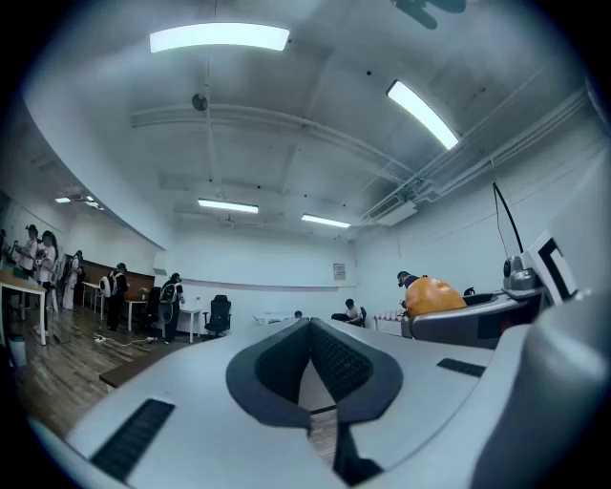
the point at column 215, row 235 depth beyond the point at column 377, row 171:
129 cm.
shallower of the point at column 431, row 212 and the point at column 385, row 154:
The point at column 385, row 154.
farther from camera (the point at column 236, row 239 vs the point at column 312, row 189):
The point at column 236, row 239.
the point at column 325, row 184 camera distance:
321 cm.
